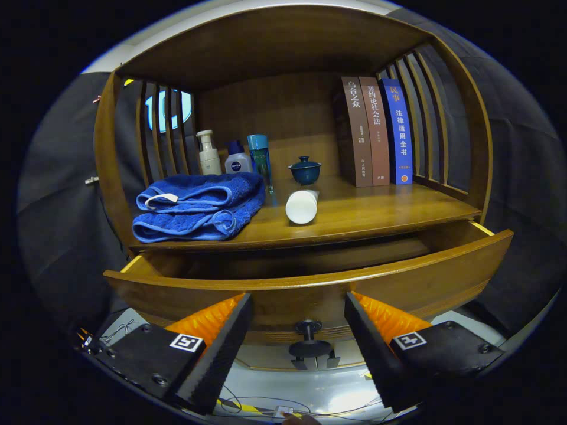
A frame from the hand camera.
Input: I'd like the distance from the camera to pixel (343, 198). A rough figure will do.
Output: 30 cm.
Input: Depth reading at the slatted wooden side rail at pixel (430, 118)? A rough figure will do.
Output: 24 cm.
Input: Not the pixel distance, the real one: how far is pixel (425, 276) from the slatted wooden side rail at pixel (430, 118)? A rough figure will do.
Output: 34 cm.
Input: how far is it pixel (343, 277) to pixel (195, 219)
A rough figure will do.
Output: 18 cm.
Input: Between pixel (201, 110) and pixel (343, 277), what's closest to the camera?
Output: Pixel (343, 277).
